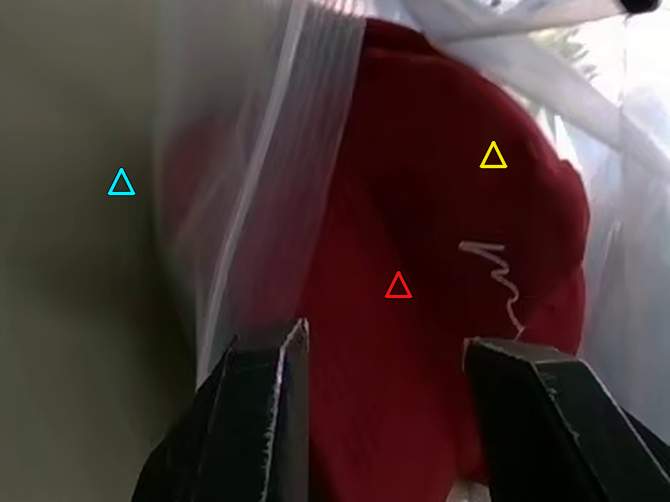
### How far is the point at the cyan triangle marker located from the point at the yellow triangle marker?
Around 10.1 cm.

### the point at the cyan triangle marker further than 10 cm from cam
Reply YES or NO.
YES

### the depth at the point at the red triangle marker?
I'd estimate 20.3 cm.

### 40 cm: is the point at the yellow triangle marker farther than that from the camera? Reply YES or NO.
NO

